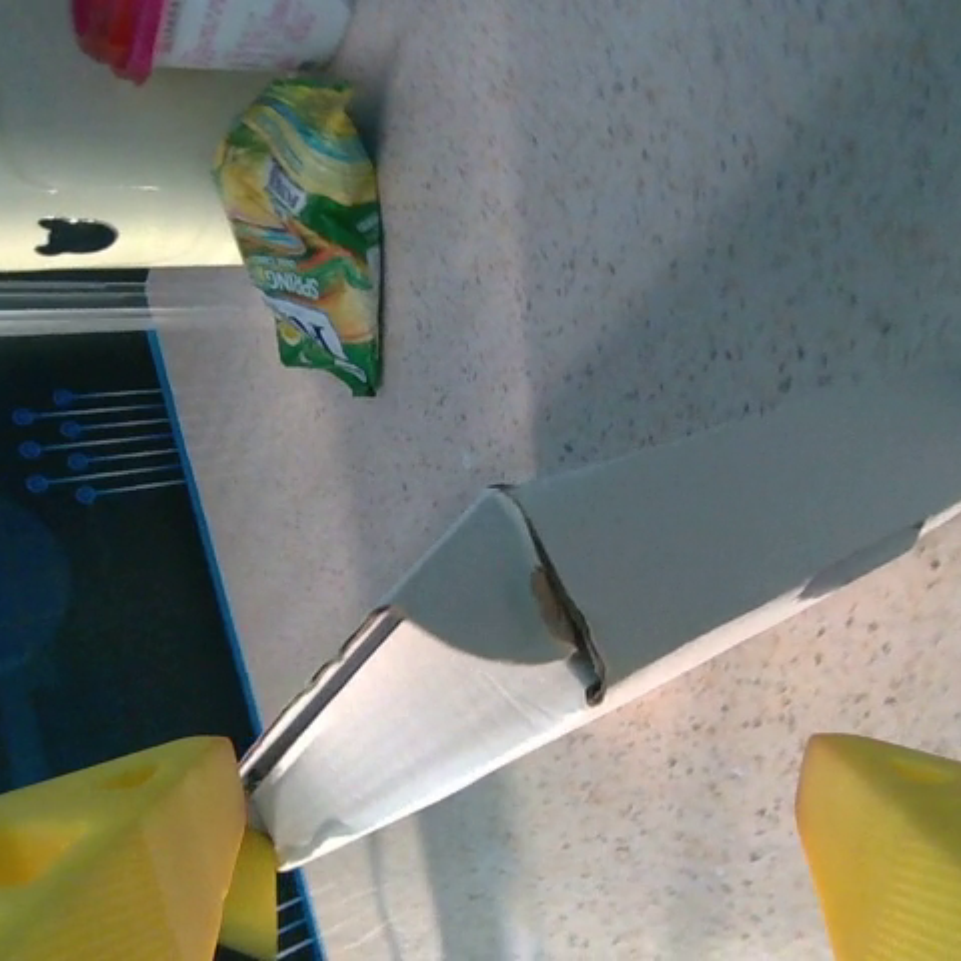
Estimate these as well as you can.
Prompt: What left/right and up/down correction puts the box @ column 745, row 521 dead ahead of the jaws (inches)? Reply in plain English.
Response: Adjust 1.4 inches to the right and 0.6 inches up.

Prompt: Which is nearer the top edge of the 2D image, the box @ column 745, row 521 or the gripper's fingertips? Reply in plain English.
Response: The box @ column 745, row 521 is nearer the top of the 2D image than the gripper's fingertips.

